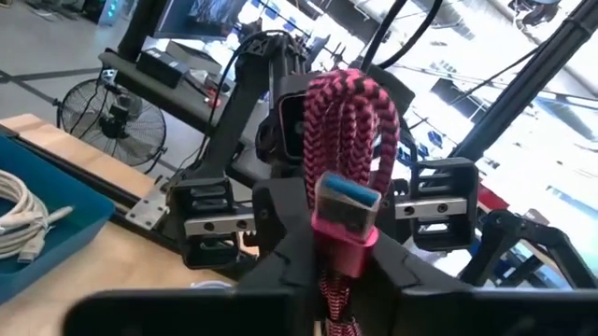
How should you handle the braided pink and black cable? Grip gently, avoid sharp bends or tugging
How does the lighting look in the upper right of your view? Very bright and washed out
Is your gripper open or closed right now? Closed on the pink cable
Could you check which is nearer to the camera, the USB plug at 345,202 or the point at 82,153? Closer: the USB plug at 345,202
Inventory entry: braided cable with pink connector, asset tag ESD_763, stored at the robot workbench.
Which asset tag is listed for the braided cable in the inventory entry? The braided cable's asset tag is ESD_763.
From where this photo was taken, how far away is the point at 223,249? The point at 223,249 sits about 20.4 cm away.
